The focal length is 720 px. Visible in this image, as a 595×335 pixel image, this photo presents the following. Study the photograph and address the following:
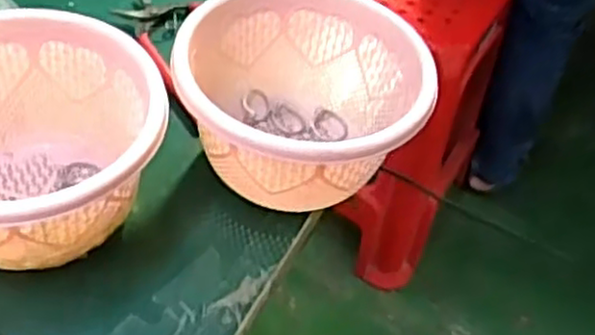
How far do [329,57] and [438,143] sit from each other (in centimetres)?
64.2

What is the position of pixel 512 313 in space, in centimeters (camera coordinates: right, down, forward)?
(37.1, 25.2, 127.0)

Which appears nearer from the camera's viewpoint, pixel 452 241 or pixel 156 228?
pixel 156 228

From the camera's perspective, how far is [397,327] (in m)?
1.221

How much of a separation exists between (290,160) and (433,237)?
97.5 centimetres

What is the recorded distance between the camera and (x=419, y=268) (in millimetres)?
1346

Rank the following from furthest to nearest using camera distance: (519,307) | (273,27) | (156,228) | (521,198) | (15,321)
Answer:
(521,198)
(519,307)
(273,27)
(156,228)
(15,321)

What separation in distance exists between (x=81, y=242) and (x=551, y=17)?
36.57 inches

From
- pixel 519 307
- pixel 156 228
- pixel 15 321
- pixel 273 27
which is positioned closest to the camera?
pixel 15 321

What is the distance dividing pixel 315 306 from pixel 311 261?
0.255 feet

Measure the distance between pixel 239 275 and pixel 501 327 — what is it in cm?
97.4

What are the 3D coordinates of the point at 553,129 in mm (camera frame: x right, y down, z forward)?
(558, -83, 1611)

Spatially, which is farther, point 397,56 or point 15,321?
point 397,56

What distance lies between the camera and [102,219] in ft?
1.234

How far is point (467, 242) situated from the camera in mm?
1277

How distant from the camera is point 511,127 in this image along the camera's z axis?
1.281m

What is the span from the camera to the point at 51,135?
17.80 inches

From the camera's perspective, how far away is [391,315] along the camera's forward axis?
1.232 metres

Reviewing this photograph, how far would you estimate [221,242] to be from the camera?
1.400 feet

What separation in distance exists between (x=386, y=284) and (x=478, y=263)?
0.530ft

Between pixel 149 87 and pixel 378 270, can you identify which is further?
pixel 378 270

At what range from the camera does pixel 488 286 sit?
1280mm

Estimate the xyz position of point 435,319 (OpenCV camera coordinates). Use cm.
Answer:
(23.4, 25.7, 123.7)
